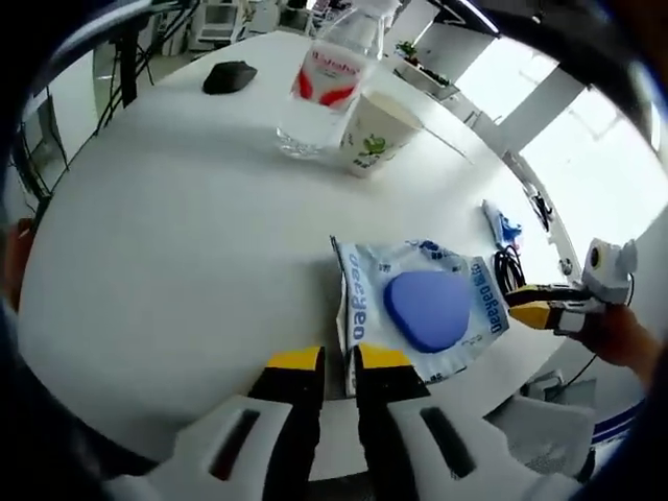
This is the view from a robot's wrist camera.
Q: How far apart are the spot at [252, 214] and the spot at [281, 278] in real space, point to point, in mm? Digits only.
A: 54
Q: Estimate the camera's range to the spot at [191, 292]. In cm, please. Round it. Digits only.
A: 11
